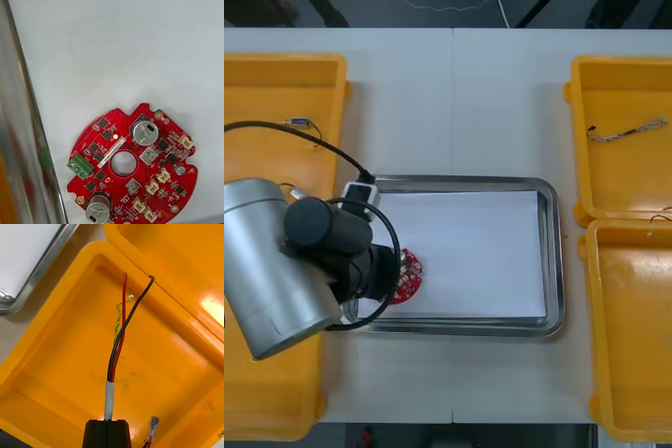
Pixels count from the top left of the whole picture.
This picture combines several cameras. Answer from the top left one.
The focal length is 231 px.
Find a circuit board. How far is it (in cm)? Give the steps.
Pixel: (147, 176)
Opposite edges: (87, 215), (177, 125)
Size in pixels = √((177 - 87)² + (215 - 125)²) = 127 px
Physical size ≈ 8.8 cm
Distance = focal length × physical size / size in pixels = 231 × 8.8 / 127 = 16.0 cm
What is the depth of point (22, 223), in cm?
16.2
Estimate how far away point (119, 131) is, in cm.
16.4
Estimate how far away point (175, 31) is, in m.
0.16
